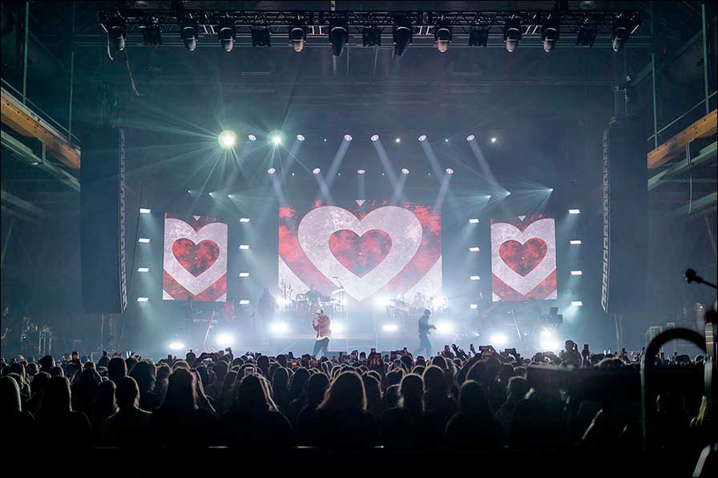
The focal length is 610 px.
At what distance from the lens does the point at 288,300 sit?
23.5 meters

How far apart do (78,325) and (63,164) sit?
5.90m

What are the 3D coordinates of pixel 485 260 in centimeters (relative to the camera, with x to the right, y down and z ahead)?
(494, 85, 2397)

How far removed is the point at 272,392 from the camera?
660cm

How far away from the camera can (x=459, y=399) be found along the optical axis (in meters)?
4.14

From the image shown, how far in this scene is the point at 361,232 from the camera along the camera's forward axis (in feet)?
79.0

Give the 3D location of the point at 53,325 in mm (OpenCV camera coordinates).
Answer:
(-10205, 2889, 20422)

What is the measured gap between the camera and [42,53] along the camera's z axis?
52.5ft

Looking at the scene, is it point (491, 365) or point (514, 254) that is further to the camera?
point (514, 254)

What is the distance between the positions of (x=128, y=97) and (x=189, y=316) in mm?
7709

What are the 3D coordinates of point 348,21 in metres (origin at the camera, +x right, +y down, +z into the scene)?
(-0.22, -4.89, 13.73)

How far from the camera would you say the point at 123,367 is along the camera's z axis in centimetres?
662

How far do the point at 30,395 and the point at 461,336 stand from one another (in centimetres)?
1717

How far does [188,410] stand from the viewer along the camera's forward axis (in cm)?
444

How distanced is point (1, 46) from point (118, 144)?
3353 millimetres

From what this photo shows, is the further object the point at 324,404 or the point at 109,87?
the point at 109,87

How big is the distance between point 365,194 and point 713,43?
13302 mm

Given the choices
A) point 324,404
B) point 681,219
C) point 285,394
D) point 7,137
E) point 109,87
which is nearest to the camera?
point 324,404

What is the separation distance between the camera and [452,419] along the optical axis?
409cm

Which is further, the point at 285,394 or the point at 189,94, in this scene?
the point at 189,94

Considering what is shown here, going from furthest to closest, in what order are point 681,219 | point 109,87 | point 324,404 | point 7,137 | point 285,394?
point 681,219 > point 109,87 > point 7,137 > point 285,394 > point 324,404

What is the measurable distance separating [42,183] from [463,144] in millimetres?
14564

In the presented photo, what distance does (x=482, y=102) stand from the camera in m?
20.6
